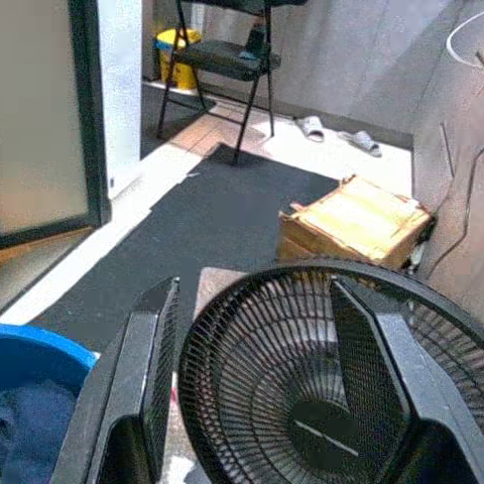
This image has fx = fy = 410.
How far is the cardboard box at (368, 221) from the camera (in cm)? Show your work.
Physical span ~ 41.9 cm
Edge pixels: (279, 215), (428, 226)
Apparent span = sqrt((428 - 279)**2 + (226 - 215)**2) = 149 px
Distance = focal length * physical span / apparent span = 410 * 41.9 / 149 = 115.3 cm
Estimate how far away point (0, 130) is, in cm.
98.0
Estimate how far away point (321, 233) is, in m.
1.077
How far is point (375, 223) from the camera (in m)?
1.122
